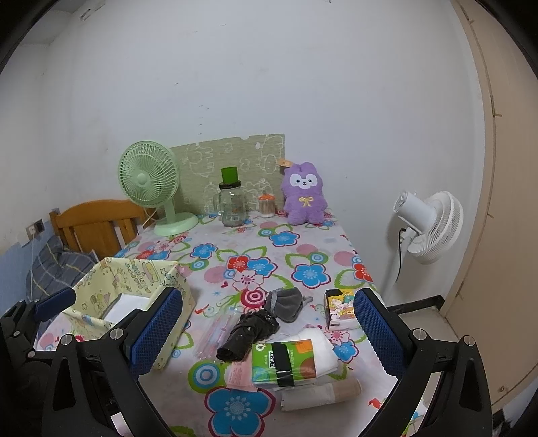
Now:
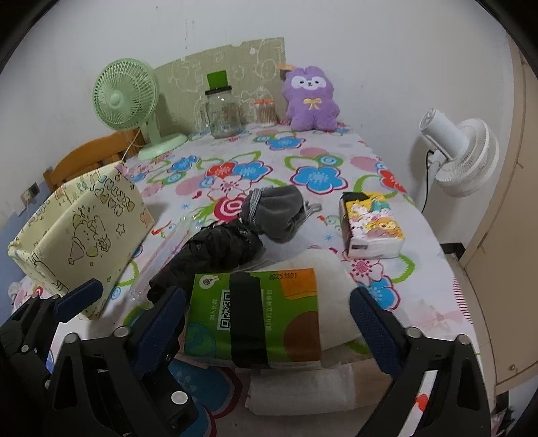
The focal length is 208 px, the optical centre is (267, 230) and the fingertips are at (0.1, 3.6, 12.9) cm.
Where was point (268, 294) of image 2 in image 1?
[291, 351]
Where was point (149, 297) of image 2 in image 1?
[219, 357]
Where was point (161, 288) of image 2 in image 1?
[230, 352]
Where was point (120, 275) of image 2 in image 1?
[177, 341]
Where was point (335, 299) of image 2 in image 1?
[321, 352]
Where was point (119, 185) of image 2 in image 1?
[178, 280]
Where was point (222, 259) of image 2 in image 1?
[258, 334]
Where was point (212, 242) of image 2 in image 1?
[255, 326]
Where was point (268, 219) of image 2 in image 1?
[283, 311]
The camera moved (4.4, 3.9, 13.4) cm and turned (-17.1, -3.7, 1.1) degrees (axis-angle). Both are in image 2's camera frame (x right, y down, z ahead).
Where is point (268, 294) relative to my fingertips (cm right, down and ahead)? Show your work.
In image 1: (291, 351)
Lens distortion: too large to triangulate
Estimated depth ≈ 10.5 cm
Right of the camera ≈ 0.1 cm
Down from the camera ≈ 3.4 cm
From the fingertips = (right, down, depth) - fingertips = (0.1, 3.4, 10.5) - (0.1, 3.6, 12.9) = (0.0, -0.2, -2.4) cm
Between the fingers? yes
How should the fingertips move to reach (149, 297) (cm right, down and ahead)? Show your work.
In image 1: (219, 357)
Lens distortion: too large to triangulate
Estimated depth ≈ 12.8 cm
Right of the camera ≈ -8.6 cm
Down from the camera ≈ 4.9 cm
From the fingertips = (right, down, depth) - fingertips = (-8.6, 4.9, 12.8) - (0.1, 3.6, 12.9) = (-8.7, 1.3, -0.1) cm
Between the fingers? no
